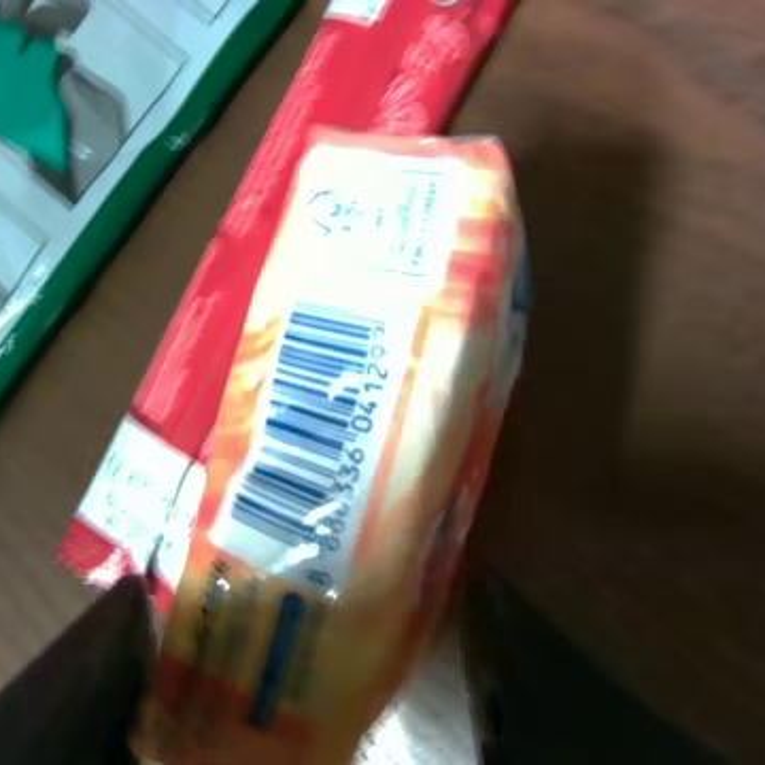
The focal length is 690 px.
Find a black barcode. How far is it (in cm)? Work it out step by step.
Pixel: (283, 496)
Opposite edges: (278, 540), (346, 314)
Size in the image = sqrt((346 - 278)^2 + (540 - 314)^2) = 236 px
True size ≈ 2.5 cm
Distance = focal length * true size / size in the image = 690 * 2.5 / 236 = 7.3 cm
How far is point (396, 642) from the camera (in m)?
0.073
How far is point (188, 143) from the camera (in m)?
0.143
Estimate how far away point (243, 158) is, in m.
0.140
